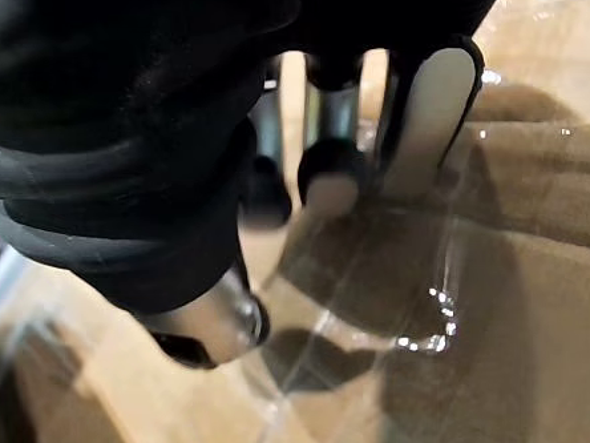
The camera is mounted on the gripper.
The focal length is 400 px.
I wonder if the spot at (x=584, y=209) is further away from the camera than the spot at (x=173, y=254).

yes

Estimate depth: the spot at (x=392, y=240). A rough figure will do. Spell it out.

one hundred twenty-eight millimetres

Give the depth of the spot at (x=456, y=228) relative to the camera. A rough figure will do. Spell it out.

one hundred twenty millimetres

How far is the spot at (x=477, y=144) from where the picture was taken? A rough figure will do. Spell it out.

one hundred twenty-nine millimetres

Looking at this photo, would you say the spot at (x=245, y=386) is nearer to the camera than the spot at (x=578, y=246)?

no

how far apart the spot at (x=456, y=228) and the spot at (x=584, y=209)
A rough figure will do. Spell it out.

thirty-one millimetres

